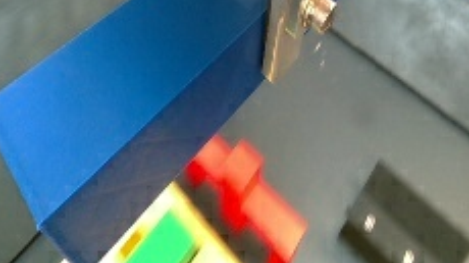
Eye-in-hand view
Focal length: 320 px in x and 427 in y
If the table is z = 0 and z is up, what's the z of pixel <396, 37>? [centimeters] 3.3 cm
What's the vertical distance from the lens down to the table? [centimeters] 39.7 cm
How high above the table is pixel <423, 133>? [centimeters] 0.0 cm
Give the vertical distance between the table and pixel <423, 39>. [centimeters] 4.7 cm
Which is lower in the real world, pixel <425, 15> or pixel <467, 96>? Pixel <467, 96>
